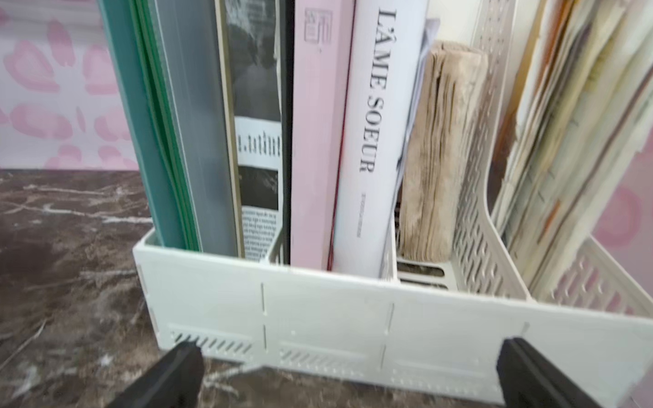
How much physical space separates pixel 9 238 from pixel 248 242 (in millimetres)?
265

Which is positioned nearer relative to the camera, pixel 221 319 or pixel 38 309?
pixel 221 319

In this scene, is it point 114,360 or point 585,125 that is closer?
point 585,125

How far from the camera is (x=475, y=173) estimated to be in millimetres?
291

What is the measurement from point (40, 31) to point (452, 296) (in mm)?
572

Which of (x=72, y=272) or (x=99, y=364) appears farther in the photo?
(x=72, y=272)

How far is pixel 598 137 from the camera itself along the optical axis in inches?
7.48

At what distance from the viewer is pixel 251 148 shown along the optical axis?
22.4 centimetres

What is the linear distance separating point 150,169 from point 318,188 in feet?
0.32

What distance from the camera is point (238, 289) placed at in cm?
20.2

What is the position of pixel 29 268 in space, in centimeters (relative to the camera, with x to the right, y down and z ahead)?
(-27.1, 5.4, 30.5)

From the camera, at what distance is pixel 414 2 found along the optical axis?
0.17 metres

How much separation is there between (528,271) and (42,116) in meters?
0.64

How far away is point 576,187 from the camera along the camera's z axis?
0.21m

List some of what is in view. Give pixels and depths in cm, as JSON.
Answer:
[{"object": "white file rack", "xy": [385, 312], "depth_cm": 19.1}]

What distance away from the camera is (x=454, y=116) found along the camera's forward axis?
24.7 centimetres

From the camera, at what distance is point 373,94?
19.6 cm

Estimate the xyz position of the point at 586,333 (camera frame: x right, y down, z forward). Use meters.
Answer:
(0.154, 0.071, 0.176)
